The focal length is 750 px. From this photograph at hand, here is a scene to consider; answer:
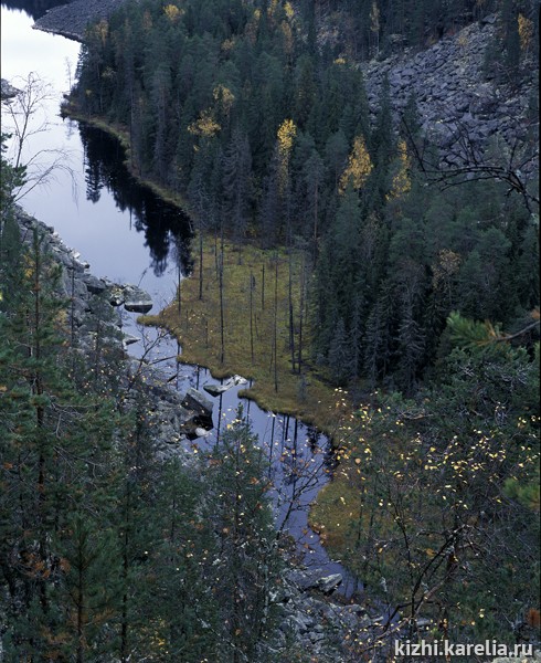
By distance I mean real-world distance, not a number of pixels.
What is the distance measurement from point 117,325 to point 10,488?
137 ft

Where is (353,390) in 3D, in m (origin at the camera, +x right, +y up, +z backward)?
(6.01, -4.26, -54.22)

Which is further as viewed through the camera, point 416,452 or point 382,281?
point 382,281

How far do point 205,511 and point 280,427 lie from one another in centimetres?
2716

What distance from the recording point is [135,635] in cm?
1978

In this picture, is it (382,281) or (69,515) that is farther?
(382,281)

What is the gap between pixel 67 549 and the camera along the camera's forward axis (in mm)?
15617

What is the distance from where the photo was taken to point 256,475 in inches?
858

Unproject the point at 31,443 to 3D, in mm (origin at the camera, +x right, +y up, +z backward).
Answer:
(-5582, -2617, -17562)

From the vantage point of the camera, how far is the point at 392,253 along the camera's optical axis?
55062 mm

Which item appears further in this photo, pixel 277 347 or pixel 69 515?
pixel 277 347

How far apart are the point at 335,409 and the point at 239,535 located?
30.7m

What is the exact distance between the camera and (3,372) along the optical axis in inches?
657

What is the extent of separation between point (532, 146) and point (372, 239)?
51806mm

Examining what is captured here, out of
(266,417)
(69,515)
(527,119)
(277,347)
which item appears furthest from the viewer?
(277,347)

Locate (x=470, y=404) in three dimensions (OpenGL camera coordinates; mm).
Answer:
(5804, -2126, -21781)

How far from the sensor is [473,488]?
1914 centimetres

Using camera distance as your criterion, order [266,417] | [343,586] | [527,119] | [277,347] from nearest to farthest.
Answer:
[527,119] → [343,586] → [266,417] → [277,347]

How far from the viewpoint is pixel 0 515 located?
733 inches

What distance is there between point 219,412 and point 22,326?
32952 mm

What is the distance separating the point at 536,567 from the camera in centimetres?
1180

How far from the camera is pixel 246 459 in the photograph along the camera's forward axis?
71.5 ft

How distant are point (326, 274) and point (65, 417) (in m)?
43.8
